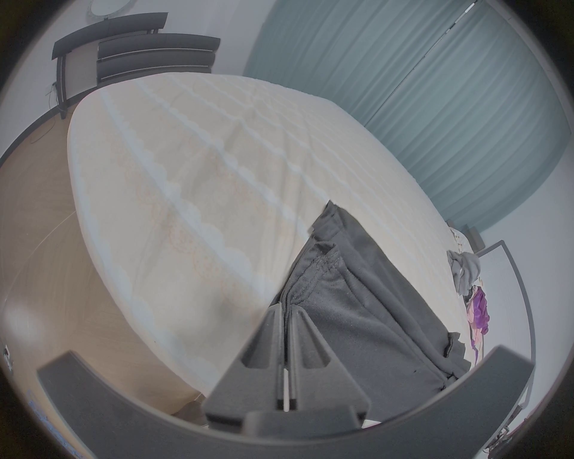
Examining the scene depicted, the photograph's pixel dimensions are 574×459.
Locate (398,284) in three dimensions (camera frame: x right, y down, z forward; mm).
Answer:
(159, 78, 185)

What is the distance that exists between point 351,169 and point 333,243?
0.237m

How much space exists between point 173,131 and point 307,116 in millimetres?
384

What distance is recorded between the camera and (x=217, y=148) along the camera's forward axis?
0.165m

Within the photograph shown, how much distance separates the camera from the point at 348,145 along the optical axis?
41.4 centimetres

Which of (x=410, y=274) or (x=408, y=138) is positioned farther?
(x=408, y=138)

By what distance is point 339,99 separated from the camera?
1.197m

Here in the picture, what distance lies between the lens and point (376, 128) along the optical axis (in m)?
1.182

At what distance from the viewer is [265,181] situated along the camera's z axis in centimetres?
17.5

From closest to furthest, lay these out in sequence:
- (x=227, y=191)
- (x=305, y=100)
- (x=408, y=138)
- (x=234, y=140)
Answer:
1. (x=227, y=191)
2. (x=234, y=140)
3. (x=305, y=100)
4. (x=408, y=138)

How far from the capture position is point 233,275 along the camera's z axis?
0.112m

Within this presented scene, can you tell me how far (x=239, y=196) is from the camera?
148mm

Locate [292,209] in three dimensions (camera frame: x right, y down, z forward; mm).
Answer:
(7, -23, 173)

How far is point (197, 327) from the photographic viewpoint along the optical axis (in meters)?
0.085

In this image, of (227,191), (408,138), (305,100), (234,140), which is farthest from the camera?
(408,138)

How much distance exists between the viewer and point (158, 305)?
0.080 metres

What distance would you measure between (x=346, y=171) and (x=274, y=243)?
0.246 m

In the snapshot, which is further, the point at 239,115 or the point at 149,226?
the point at 239,115

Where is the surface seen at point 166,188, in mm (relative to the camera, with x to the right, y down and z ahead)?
(-106, -37, 115)

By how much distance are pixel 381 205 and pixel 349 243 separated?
0.201 m

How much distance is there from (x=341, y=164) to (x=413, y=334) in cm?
32.9

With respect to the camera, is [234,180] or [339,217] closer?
[234,180]

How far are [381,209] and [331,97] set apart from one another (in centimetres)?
159.5
